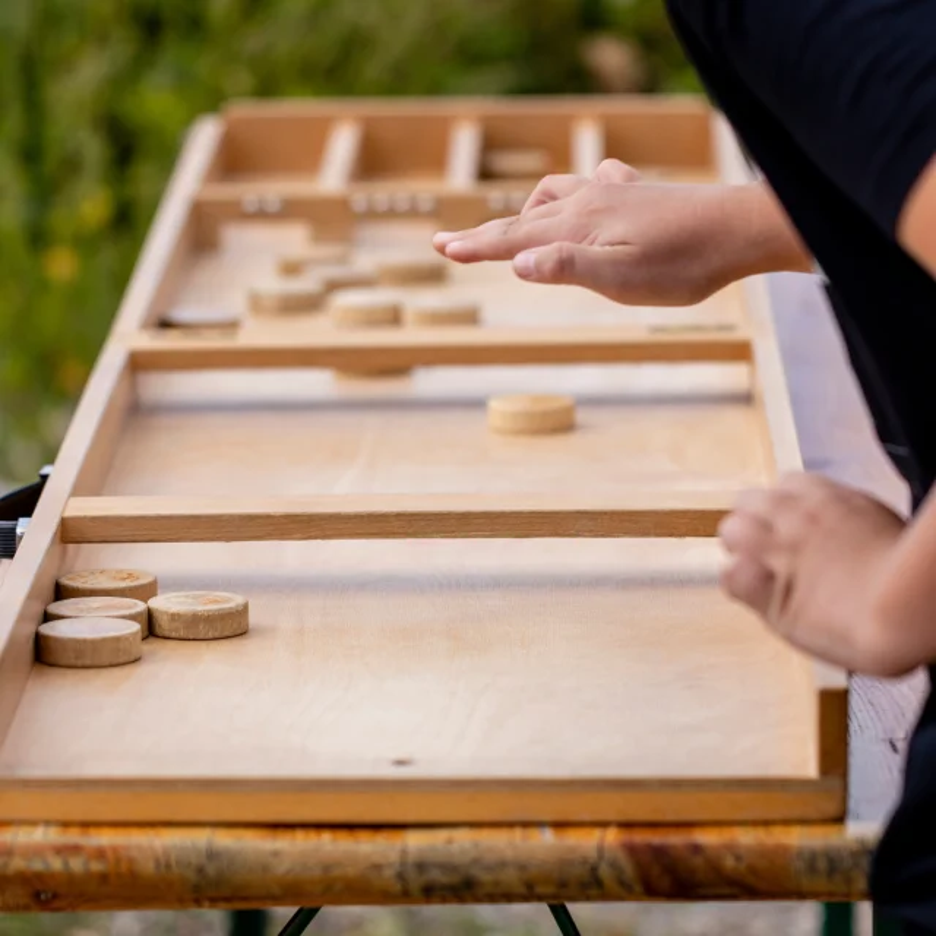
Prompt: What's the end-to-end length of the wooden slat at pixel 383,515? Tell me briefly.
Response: It's 0.4 meters long.

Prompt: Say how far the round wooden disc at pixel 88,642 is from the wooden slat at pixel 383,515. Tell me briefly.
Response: Approximately 0.2 meters.

